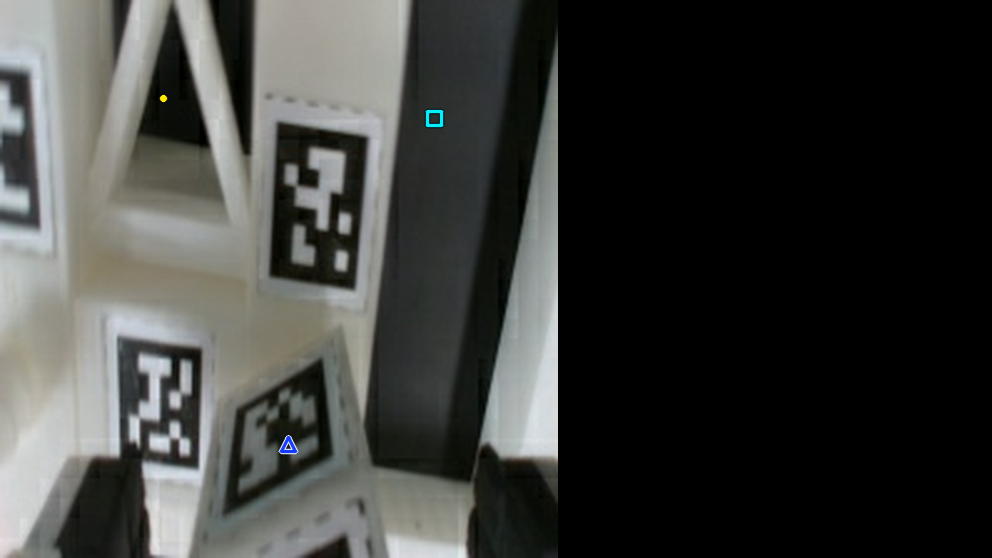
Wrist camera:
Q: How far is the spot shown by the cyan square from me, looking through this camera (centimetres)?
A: 18.1 cm
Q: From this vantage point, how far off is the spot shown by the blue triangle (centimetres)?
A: 6.6 cm
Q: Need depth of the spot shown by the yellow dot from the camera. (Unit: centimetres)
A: 17.9 cm
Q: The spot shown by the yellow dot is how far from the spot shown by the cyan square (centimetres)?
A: 12.4 cm
